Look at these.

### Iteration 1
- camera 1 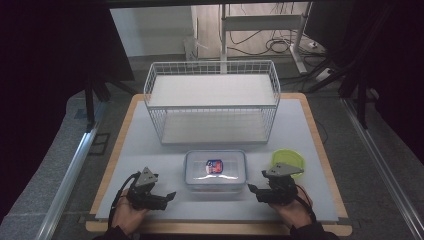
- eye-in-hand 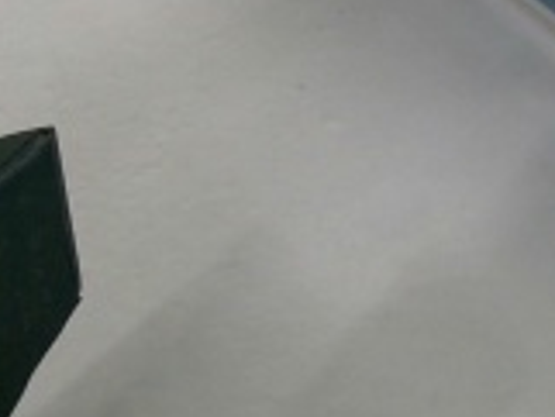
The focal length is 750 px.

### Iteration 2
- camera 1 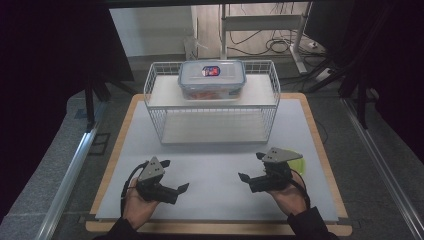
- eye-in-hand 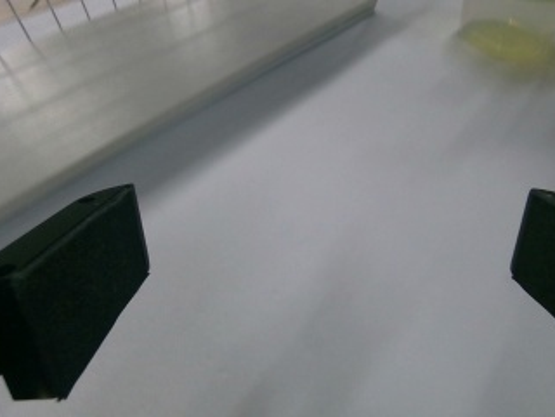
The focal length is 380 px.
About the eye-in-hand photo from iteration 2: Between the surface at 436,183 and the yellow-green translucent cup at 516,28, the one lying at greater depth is the yellow-green translucent cup at 516,28.
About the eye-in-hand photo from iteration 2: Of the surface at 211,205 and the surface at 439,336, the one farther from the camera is the surface at 211,205.
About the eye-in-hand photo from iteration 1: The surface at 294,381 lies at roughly 12.2 centimeters from the camera.
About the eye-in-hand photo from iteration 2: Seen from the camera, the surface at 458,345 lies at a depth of 16.8 centimeters.
